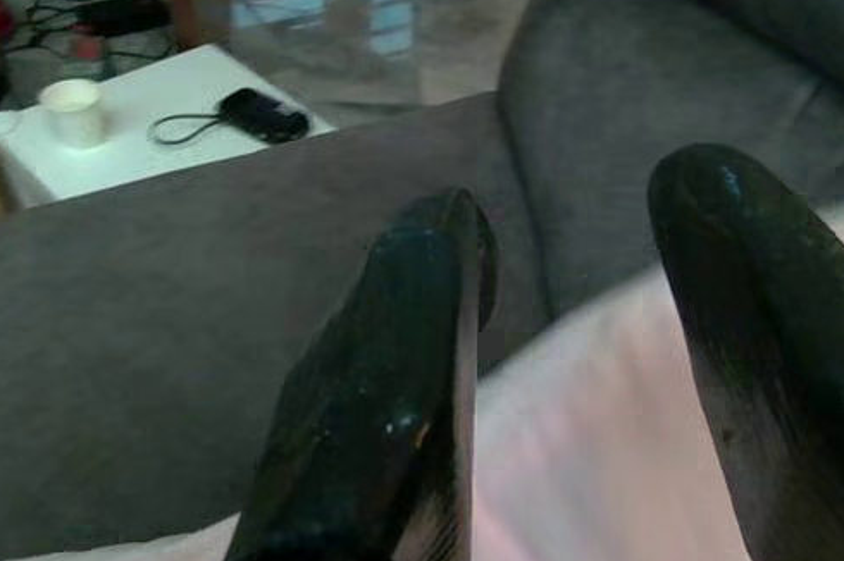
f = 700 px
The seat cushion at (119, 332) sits 17.8 in from the camera.
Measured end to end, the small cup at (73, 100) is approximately 3.7 in.
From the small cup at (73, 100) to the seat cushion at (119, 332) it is 22.3 in.
